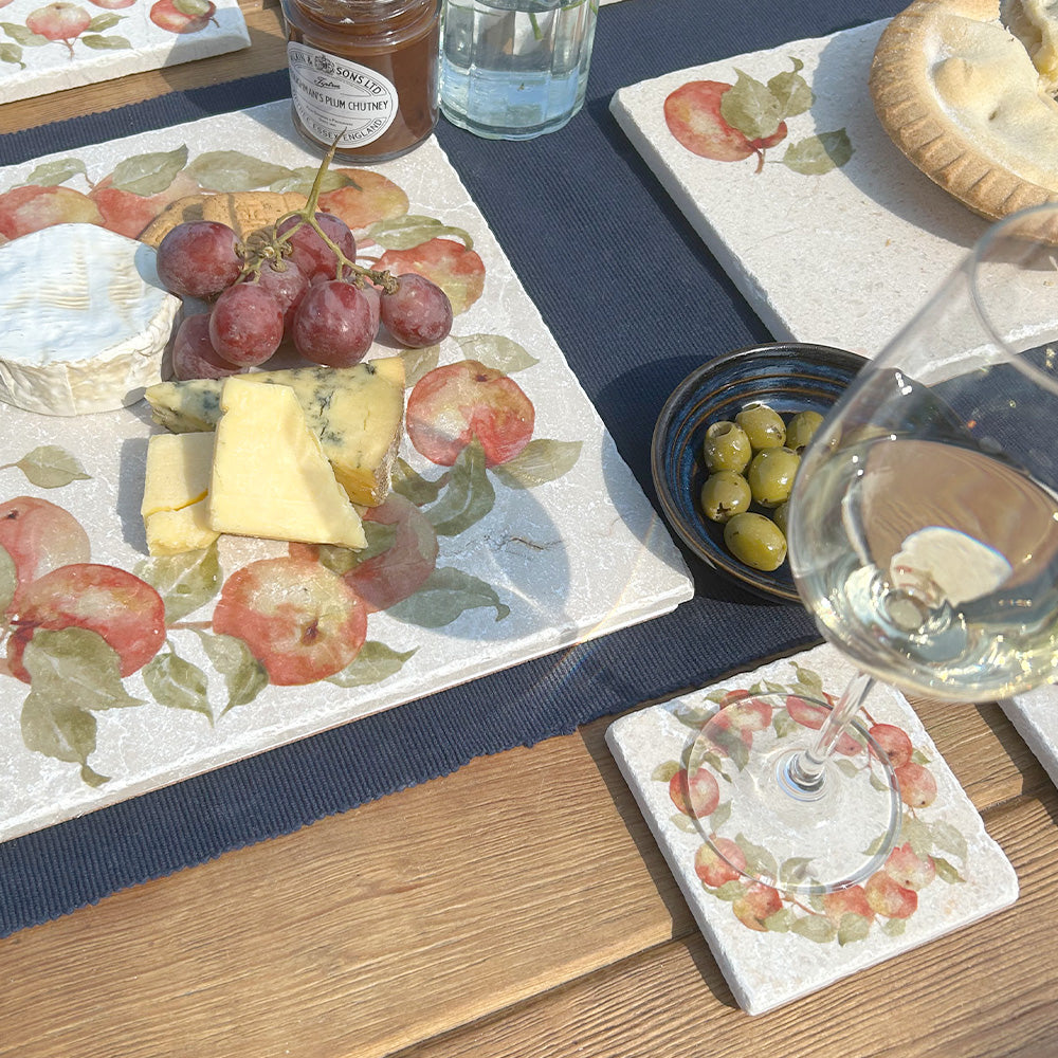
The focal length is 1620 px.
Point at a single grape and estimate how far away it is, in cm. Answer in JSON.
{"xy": [333, 324], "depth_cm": 57.2}
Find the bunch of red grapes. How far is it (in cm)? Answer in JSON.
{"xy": [290, 297], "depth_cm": 58.5}
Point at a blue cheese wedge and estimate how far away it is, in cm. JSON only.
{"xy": [327, 412], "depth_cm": 56.5}
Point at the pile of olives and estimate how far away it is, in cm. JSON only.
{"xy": [753, 480], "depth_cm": 57.6}
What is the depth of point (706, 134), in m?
0.702
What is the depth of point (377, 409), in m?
0.568
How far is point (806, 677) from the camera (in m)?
0.560
